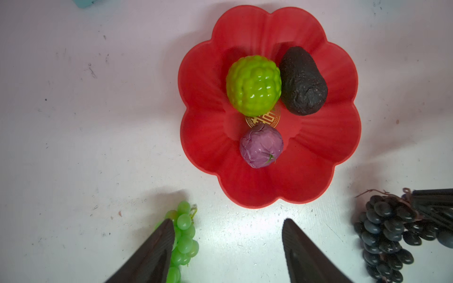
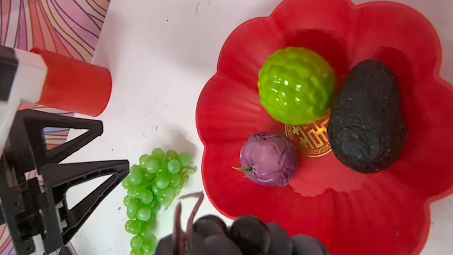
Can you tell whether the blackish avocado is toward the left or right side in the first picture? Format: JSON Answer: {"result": "right"}
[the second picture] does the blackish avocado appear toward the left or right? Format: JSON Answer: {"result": "right"}
